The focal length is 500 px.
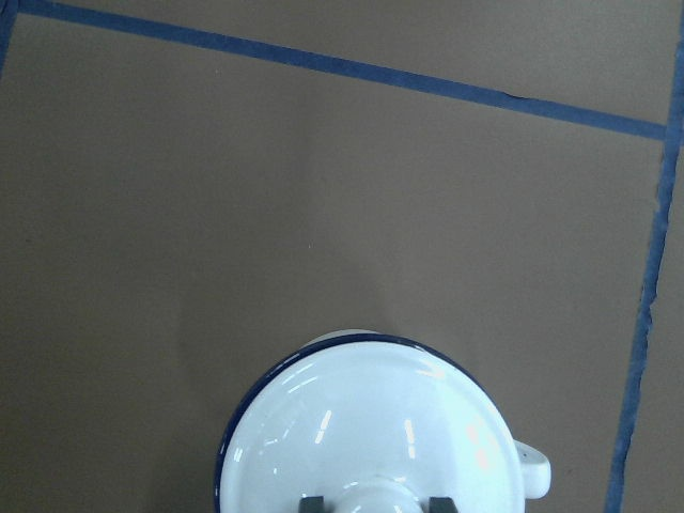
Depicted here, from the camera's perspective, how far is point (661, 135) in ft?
0.950

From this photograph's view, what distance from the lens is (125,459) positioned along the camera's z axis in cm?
27.8

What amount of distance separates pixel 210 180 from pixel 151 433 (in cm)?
14.7

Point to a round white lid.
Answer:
[369, 422]

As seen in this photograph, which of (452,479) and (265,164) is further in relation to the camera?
(265,164)

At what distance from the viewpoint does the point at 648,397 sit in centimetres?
28.2

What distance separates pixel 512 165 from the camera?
11.33 inches

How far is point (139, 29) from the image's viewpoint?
291 mm

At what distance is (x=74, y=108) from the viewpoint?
0.945 feet

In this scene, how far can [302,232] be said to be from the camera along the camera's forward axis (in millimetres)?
285

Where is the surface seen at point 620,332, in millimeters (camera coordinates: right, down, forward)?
(159, 43, 284)

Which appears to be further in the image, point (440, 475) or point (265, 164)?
point (265, 164)

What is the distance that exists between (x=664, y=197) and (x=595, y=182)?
0.134 feet

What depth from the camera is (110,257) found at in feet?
0.930

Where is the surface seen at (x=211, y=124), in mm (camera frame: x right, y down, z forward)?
(-76, -78, 288)

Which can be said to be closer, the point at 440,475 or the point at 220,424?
the point at 440,475

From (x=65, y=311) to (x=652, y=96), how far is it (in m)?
0.362

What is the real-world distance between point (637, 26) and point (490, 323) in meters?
0.197
